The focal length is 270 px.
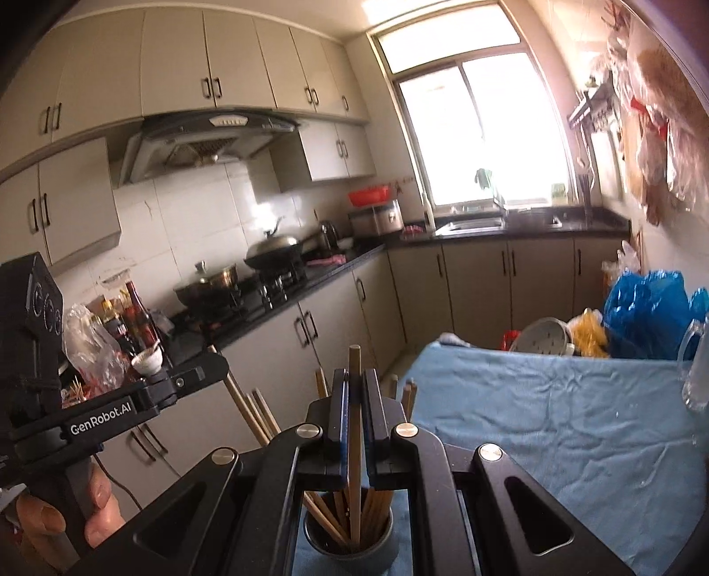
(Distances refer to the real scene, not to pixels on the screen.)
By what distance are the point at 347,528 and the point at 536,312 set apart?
1.43m

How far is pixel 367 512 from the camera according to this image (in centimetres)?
19.7

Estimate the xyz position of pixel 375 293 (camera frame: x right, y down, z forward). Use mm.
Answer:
(148, -69, 1541)

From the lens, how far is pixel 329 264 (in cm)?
141.1

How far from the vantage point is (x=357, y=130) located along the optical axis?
178.7 centimetres

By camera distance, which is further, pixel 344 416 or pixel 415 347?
pixel 415 347

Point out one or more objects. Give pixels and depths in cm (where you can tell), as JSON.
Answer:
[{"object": "chopstick", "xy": [354, 444]}, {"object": "blue cloth", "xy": [554, 421], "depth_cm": 29.8}]

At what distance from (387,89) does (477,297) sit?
1.67 metres

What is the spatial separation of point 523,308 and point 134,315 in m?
1.78

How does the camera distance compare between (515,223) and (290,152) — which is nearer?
(515,223)

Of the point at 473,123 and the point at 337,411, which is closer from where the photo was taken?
the point at 337,411

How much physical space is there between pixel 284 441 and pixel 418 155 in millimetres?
2177

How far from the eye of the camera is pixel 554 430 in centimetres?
28.2

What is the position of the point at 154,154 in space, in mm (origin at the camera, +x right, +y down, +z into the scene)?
(-799, -621, 772)

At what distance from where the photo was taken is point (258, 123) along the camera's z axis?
3.169 ft

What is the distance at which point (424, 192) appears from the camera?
185.0 cm

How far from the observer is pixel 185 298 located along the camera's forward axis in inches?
38.23

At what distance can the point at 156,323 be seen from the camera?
984 mm
